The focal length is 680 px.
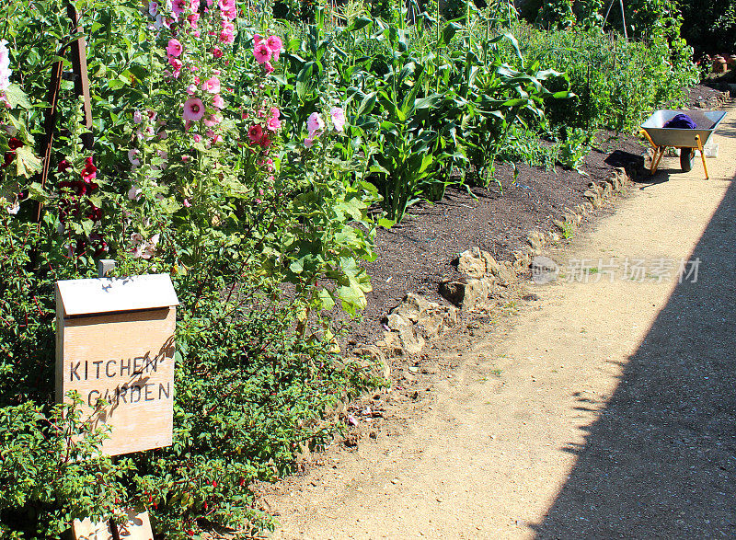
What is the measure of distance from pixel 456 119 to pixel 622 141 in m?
4.54

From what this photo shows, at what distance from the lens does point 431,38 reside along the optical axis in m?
7.53

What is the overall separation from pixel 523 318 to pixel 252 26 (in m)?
3.01

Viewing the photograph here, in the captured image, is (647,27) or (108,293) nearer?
(108,293)

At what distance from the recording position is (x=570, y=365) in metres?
3.98

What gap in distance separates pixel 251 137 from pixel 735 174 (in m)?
7.76

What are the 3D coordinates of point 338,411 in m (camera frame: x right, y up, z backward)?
(-0.14, -0.66, -3.19)

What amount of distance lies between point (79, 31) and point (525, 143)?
5.42 meters

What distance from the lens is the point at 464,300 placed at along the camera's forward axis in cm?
445

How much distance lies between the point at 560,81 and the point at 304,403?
748 cm

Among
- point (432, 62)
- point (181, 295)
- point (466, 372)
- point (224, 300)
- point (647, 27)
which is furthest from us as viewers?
point (647, 27)

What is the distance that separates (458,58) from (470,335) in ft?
9.44

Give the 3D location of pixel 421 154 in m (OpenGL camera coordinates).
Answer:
(0.40, 0.86, -5.05)

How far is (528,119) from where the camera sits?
27.1 feet

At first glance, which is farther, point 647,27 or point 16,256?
point 647,27

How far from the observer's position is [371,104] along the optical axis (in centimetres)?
476

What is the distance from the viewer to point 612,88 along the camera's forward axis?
911cm

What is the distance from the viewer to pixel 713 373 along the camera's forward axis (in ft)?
12.9

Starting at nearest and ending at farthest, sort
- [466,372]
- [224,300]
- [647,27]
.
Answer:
[224,300], [466,372], [647,27]

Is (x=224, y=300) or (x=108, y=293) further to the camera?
(x=224, y=300)

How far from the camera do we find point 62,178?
102 inches

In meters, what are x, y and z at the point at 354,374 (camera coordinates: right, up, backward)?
(-0.05, -0.42, -2.77)

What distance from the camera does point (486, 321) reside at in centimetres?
452
